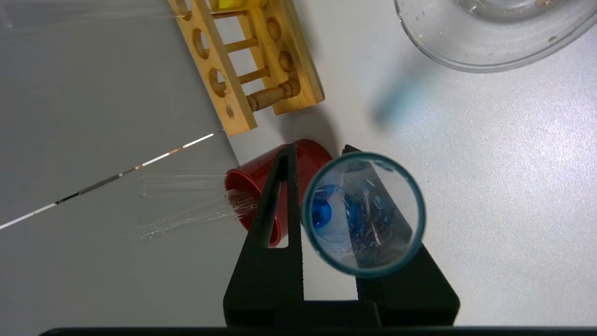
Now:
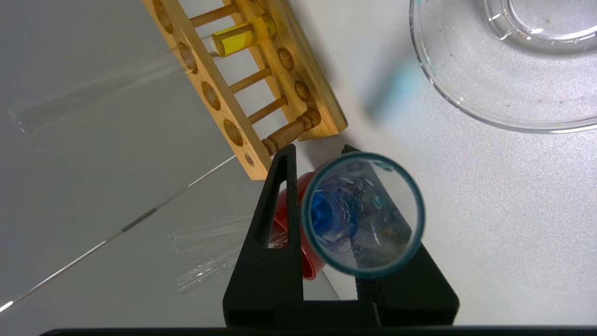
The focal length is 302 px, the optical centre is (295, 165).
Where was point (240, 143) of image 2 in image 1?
[223, 95]
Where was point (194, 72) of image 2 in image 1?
[186, 18]
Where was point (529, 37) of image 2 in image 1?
[487, 7]
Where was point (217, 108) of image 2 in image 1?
[204, 57]
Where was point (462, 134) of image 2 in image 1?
[428, 101]
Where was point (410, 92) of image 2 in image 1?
[385, 62]
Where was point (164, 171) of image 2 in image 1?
[133, 139]
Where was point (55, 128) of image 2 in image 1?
[20, 74]
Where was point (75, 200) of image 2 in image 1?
[31, 153]
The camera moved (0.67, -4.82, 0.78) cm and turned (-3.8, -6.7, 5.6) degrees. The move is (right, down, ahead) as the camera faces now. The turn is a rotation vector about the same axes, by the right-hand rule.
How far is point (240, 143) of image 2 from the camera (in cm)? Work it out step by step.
In image 1: (223, 95)
Lens distortion: small
With the camera's turn undone = (223, 95) rotated by (3.8, 6.7, -5.6) degrees = (251, 81)
Shift in y = 81 - 143 = -62 px
Pixels from centre = 81 - 165 = -84 px
Depth = (focal length * move down - pixels from centre * move ahead) / shift = (302 * (-4.82) - (-84) * 0.78) / (-62) = (-1455.64 - (-65.52)) / (-62) = -1390.12 / (-62) = 22.4 cm
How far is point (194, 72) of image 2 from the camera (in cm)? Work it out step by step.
In image 1: (186, 18)
Lens distortion: small
With the camera's turn undone = (186, 18) rotated by (3.8, 6.7, -5.6) degrees = (207, 8)
Shift in y = 8 - 72 = -64 px
Pixels from centre = 8 - 165 = -157 px
Depth = (focal length * move down - pixels from centre * move ahead) / shift = (302 * (-4.82) - (-157) * 0.78) / (-64) = (-1455.64 - (-122.46)) / (-64) = -1333.18 / (-64) = 20.8 cm
